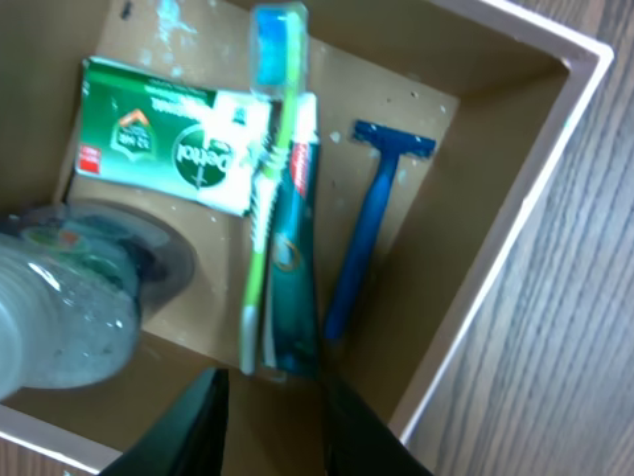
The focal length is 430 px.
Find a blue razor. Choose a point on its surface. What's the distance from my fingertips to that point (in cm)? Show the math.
Where the fingertips would meet: at (268, 391), depth ≈ 9.5 cm
Blue razor: at (395, 143), depth ≈ 21.6 cm
Forward = object depth − fingertip depth = 21.6 − 9.5 = 12.1 cm
Right of the fingertips ≈ 6.3 cm
Down from the fingertips ≈ -8.2 cm
Total distance = √(forward² + right² + down²) = √(12.1² + 6.3² + (-8.2)²) = 15.9 cm
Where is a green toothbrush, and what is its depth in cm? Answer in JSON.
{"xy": [280, 46], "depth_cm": 17.1}
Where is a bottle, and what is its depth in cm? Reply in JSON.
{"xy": [13, 308], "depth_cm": 11.8}
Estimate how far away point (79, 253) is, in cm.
15.0
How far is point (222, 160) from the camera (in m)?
0.196
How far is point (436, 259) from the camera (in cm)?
16.6
